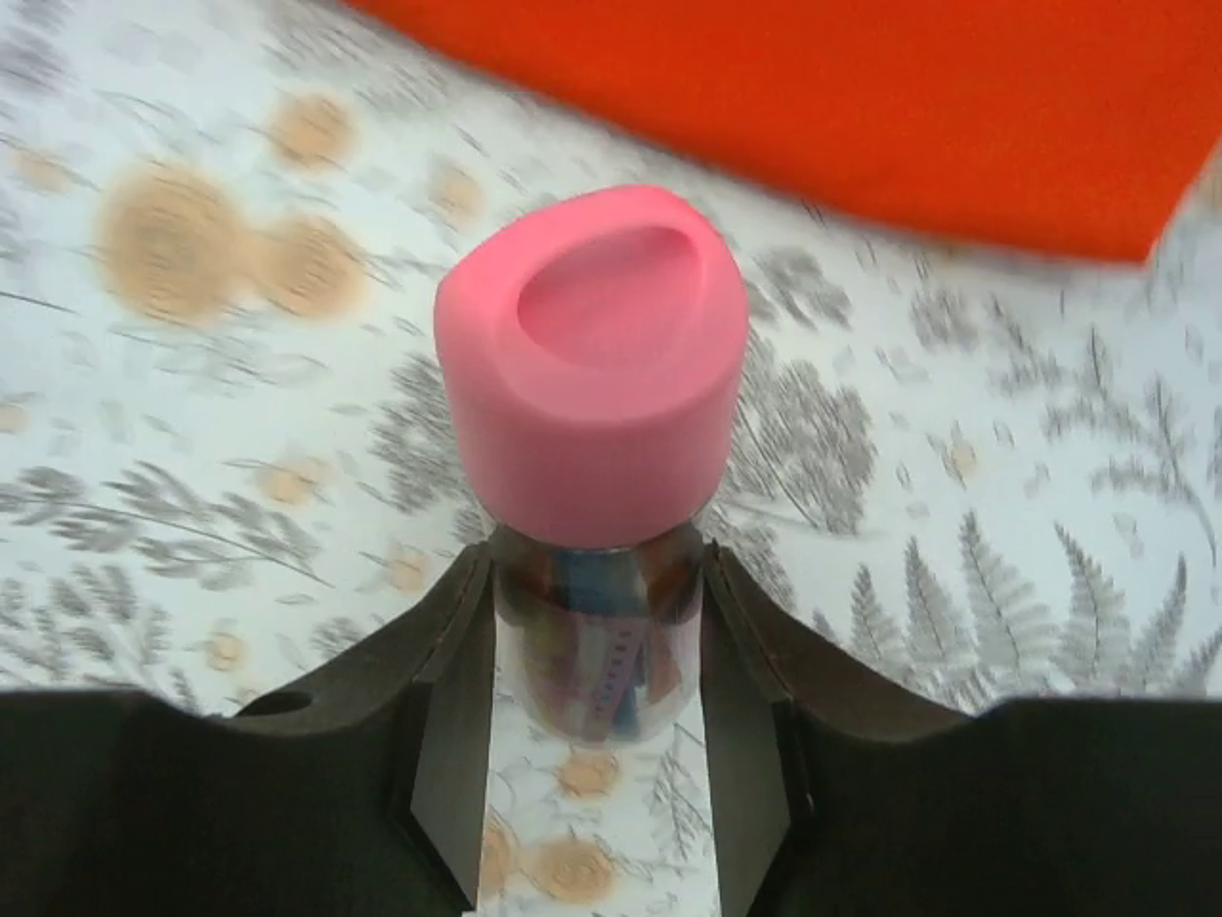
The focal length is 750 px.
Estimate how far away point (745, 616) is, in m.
0.103
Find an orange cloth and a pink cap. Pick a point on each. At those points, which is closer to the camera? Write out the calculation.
Orange cloth: pixel (1051, 125), depth: about 18.6 cm
Pink cap: pixel (592, 325), depth: about 9.3 cm
Depths: 9.3 < 18.6
Answer: pink cap
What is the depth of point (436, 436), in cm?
23.4
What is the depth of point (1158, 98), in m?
0.180
